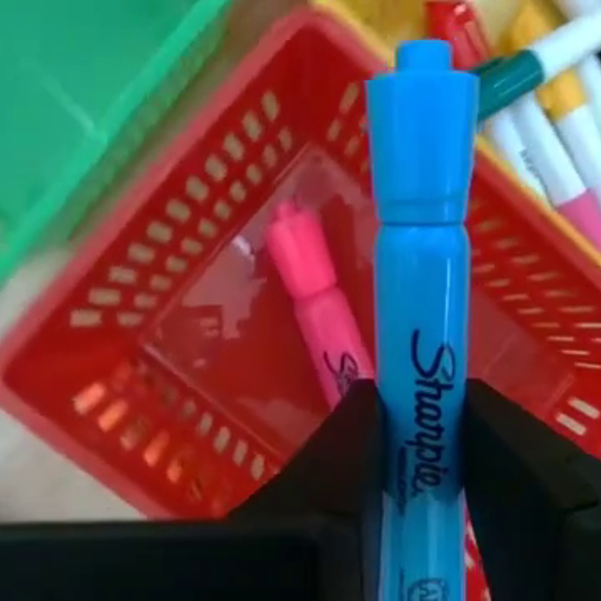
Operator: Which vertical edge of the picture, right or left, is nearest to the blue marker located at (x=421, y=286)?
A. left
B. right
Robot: B
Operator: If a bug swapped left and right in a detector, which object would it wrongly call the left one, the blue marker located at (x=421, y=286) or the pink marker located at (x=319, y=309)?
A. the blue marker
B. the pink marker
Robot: A
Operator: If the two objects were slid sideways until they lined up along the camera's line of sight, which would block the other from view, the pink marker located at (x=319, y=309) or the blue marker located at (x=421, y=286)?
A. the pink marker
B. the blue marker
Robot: B
